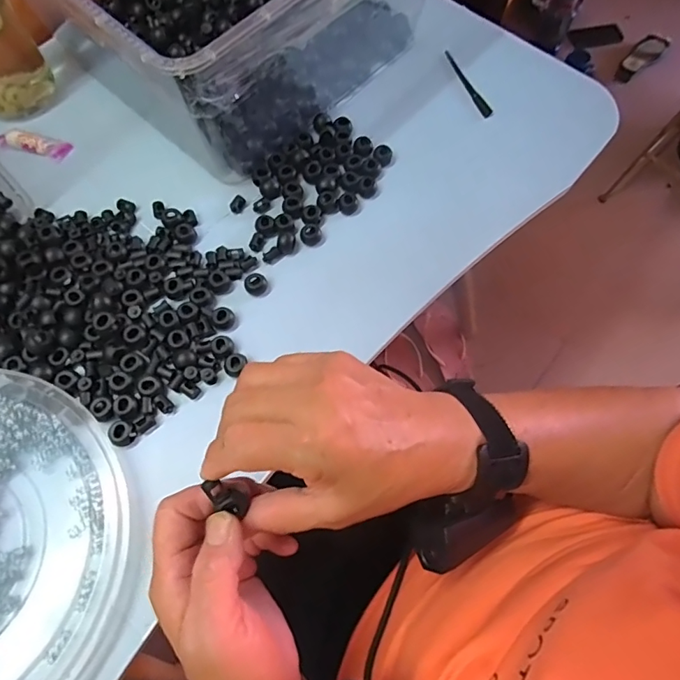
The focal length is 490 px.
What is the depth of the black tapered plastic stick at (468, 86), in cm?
46.8
